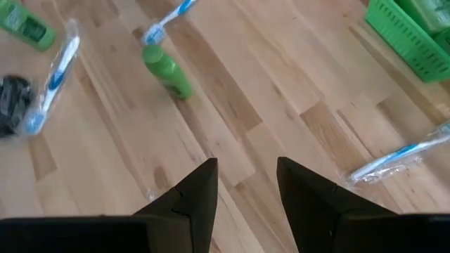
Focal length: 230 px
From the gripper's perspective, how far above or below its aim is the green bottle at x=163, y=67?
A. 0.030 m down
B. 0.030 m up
B
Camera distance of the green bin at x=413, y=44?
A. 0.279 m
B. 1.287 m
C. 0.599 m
A
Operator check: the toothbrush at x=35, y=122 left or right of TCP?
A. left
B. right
A
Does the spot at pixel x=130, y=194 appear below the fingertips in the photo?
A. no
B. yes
B
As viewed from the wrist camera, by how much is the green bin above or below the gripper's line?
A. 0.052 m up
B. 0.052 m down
A
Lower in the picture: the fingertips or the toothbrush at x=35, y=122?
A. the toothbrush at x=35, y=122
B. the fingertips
B
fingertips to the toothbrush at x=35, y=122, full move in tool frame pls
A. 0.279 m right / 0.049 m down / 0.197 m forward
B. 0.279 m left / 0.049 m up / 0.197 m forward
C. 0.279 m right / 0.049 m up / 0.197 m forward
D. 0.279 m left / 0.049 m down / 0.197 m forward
D
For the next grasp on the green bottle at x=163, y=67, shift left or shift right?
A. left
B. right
A
